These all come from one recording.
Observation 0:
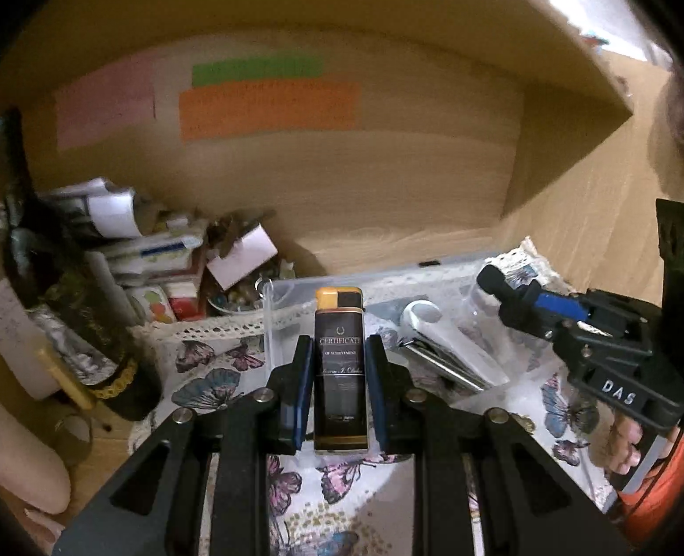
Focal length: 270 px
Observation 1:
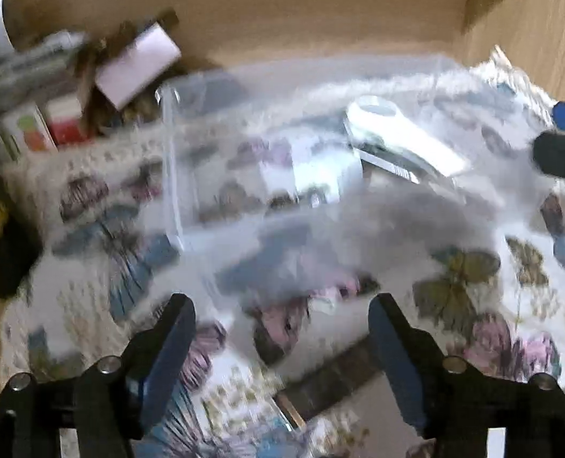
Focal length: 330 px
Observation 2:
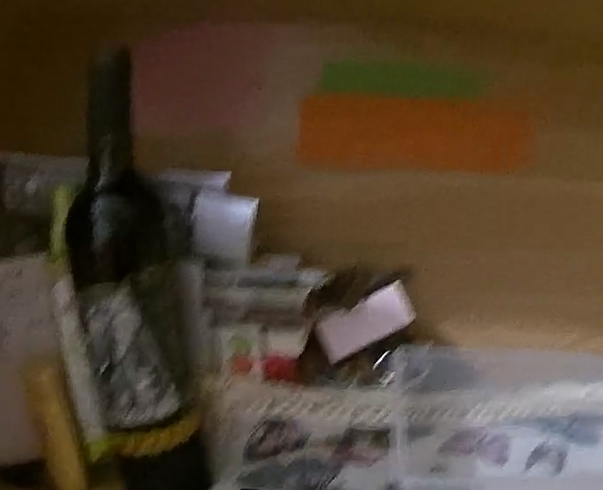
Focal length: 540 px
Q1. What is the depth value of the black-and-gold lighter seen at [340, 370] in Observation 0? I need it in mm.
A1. Roughly 110 mm

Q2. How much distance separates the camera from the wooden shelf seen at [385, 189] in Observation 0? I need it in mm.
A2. Roughly 357 mm

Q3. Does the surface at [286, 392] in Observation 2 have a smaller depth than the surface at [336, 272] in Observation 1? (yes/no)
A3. No

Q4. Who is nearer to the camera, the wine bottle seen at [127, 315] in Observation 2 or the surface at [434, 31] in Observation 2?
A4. The wine bottle seen at [127, 315] in Observation 2

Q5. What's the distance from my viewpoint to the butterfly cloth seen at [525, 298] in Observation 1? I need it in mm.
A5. Roughly 173 mm

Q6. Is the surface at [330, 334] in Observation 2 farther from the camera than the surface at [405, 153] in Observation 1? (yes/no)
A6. Yes

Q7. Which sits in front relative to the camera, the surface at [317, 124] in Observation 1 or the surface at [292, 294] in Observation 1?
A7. The surface at [292, 294] in Observation 1

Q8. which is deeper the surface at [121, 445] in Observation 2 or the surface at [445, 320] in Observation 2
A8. The surface at [445, 320] in Observation 2

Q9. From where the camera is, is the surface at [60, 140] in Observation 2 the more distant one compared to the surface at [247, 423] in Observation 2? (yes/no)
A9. Yes

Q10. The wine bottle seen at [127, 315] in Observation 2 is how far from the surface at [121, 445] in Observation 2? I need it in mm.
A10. Roughly 87 mm

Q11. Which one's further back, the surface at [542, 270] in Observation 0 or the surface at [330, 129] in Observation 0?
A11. The surface at [542, 270] in Observation 0

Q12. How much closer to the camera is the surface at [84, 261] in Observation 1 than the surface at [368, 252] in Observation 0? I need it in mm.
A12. 216 mm

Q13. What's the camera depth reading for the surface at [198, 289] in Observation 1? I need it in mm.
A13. Roughly 185 mm

